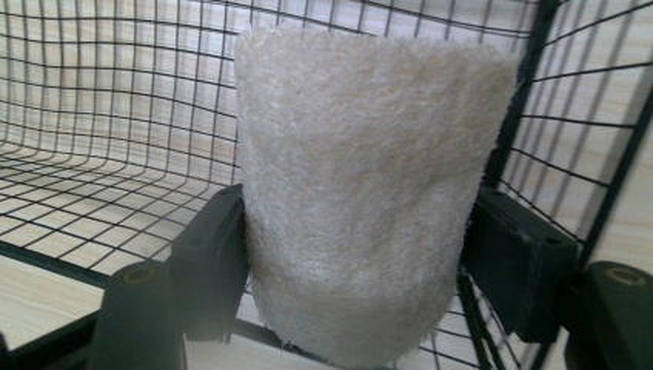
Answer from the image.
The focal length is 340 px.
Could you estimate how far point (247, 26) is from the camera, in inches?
It's 6.2 in away.

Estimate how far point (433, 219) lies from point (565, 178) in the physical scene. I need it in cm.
11.3 cm or so.

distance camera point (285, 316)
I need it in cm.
Somewhere near 8.0 cm.

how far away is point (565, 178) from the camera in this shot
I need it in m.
Maybe 0.142 m.

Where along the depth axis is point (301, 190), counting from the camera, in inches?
Looks like 2.4 in.

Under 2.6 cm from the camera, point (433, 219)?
no

